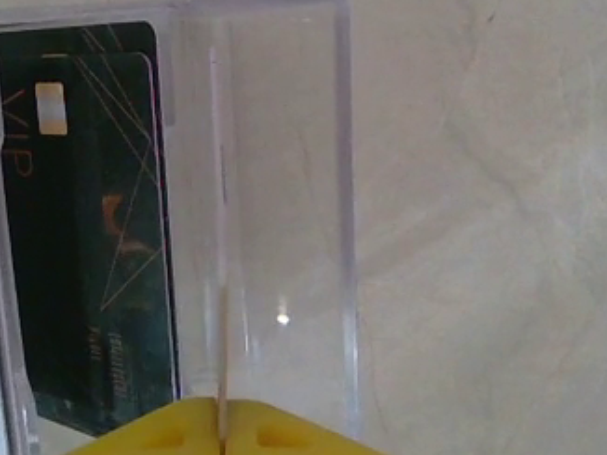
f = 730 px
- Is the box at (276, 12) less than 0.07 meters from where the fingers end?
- Nope.
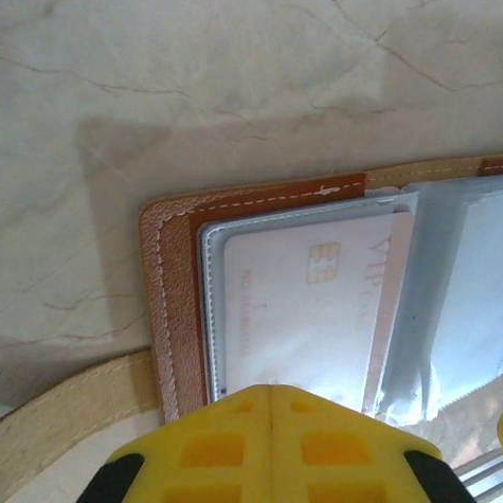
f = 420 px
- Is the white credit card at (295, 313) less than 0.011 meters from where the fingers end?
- Nope.
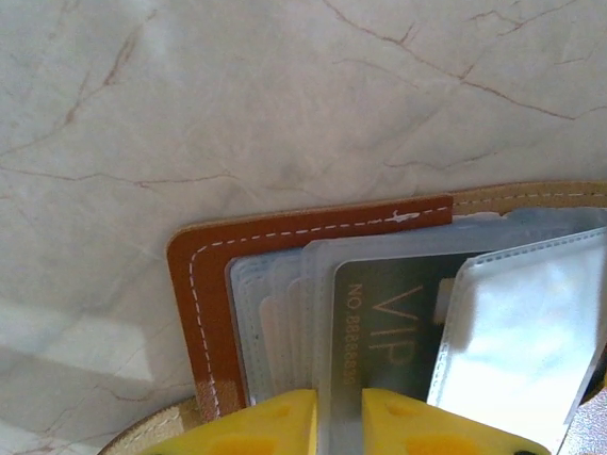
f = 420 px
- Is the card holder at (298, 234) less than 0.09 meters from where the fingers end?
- Yep.
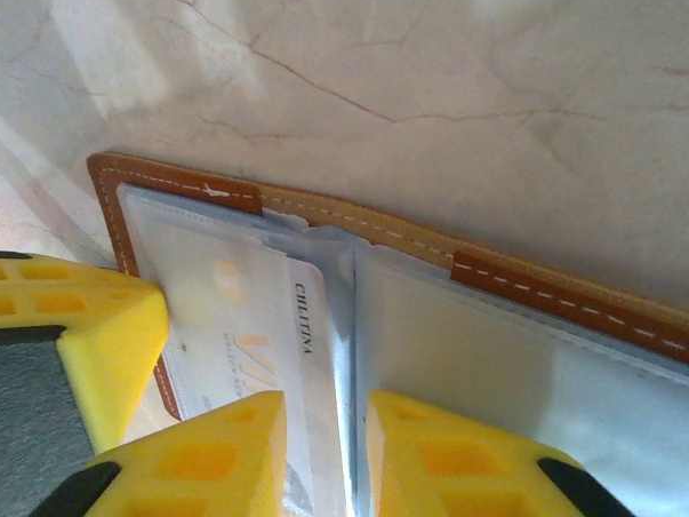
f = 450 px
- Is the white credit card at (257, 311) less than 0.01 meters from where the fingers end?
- Nope.
